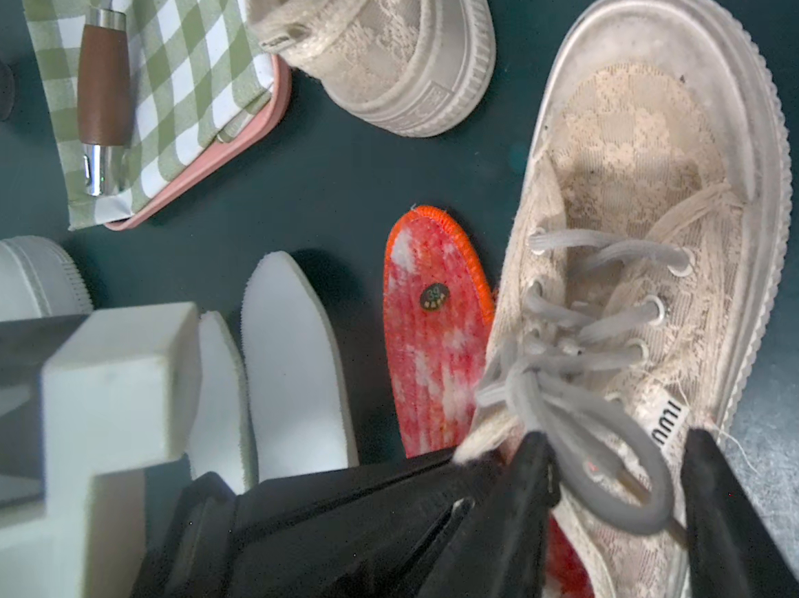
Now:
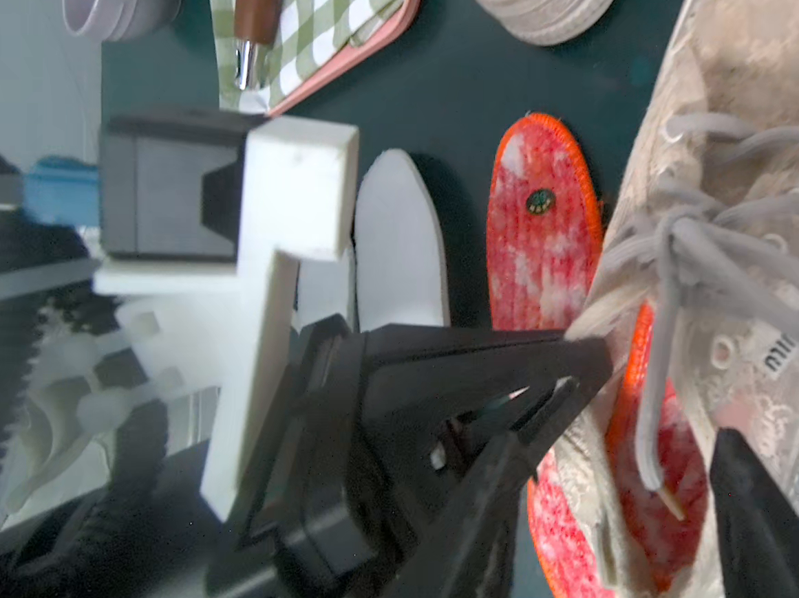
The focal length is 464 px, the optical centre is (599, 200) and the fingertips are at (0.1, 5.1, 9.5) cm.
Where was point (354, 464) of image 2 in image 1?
out of view
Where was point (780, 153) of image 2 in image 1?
[632, 264]
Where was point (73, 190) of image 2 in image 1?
out of view
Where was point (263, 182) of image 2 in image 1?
[69, 412]
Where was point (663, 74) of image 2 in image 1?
[526, 183]
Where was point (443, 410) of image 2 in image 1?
[319, 582]
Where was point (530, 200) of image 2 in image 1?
[424, 296]
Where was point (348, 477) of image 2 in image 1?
out of view
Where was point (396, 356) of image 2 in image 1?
[265, 526]
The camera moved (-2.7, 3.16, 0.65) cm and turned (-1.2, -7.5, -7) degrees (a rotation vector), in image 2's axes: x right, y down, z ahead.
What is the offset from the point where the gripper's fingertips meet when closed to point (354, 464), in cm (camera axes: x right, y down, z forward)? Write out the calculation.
Same point in image 1: out of view, so can't triangulate
Estimated depth ~ 12.0 cm
Right of the camera ~ -6.4 cm
Down from the camera ~ 6.4 cm
From the fingertips = (right, down, depth) - fingertips = (-6.4, 6.4, 12.0) - (0.1, 5.1, 9.5) = (-6.5, 1.3, 2.5) cm
Would closing now pinch that exact spot? no
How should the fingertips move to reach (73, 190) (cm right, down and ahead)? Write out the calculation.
Same point in image 1: out of view, so can't triangulate
Estimated depth ~ 10.2 cm
Right of the camera = (x - centre x) * depth / focal length = (73 - 599) * 10.2 / 464 = -11.6 cm
Down from the camera = (y - centre y) * depth / focal length = (190 - 200) * 10.2 / 464 = -0.2 cm
From the fingertips = (right, down, depth) - fingertips = (-11.6, -0.2, 10.2) - (0.1, 5.1, 9.5) = (-11.7, -5.3, 0.7) cm
Would closing now pinch that exact spot? no
